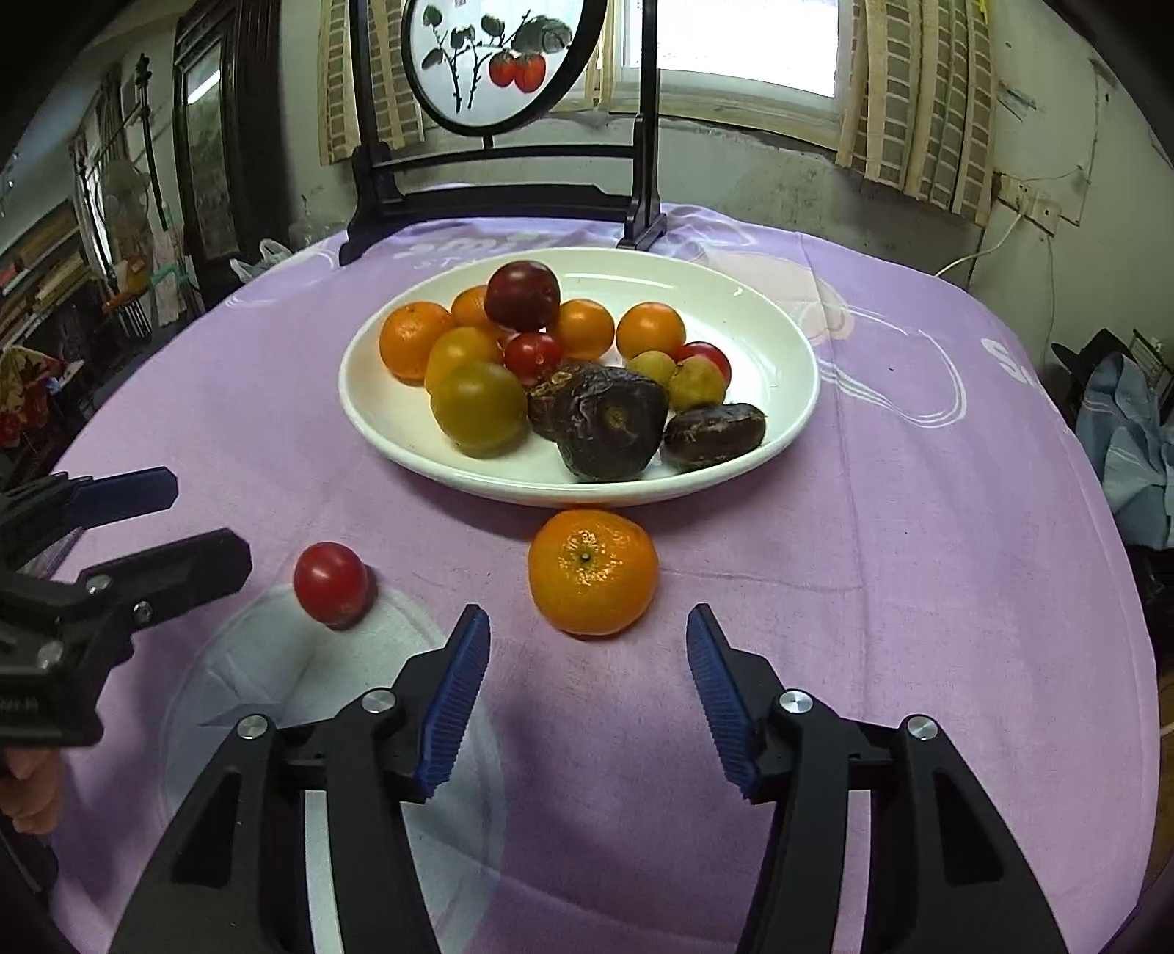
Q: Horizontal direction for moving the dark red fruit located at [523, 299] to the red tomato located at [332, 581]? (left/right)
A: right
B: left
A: B: left
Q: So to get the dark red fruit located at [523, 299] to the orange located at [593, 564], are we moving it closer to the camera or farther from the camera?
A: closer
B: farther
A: A: closer
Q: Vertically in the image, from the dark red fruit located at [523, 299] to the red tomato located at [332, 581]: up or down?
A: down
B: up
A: A: down
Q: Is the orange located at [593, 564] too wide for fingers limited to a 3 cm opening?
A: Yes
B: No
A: A: Yes
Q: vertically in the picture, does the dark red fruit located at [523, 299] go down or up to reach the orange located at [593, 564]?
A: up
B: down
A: B: down
